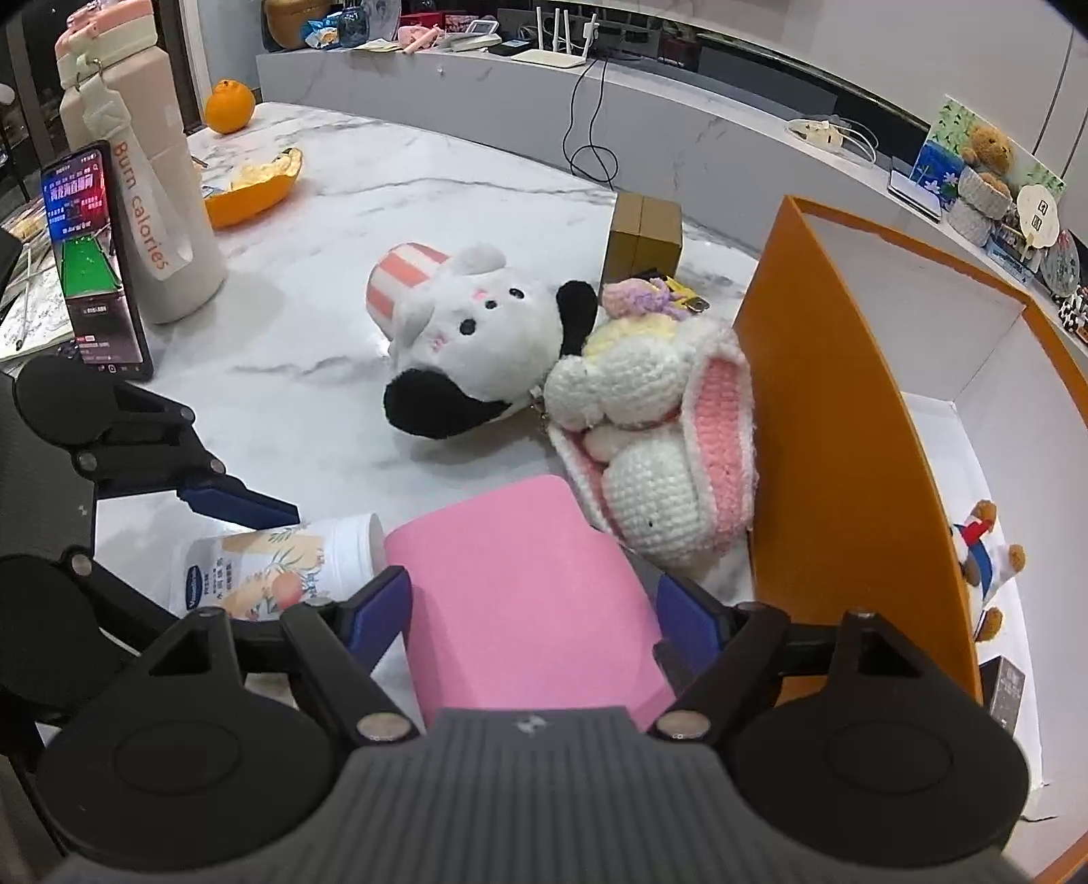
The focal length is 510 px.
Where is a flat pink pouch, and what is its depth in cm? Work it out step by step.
Location: (517, 585)
Edges: (406, 637), (646, 591)
Apparent size = sqrt((646 - 406)^2 + (637 - 591)^2) = 244 px
True size: about 6.9 cm
Distance from the camera = focal length * true size / apparent size = 510 * 6.9 / 244 = 14.4 cm
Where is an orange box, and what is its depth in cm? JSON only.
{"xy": [837, 443], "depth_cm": 15.8}
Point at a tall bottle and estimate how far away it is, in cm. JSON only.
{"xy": [150, 205], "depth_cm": 20.7}
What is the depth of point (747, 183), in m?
1.024
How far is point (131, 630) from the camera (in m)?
0.108
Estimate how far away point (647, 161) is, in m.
1.146
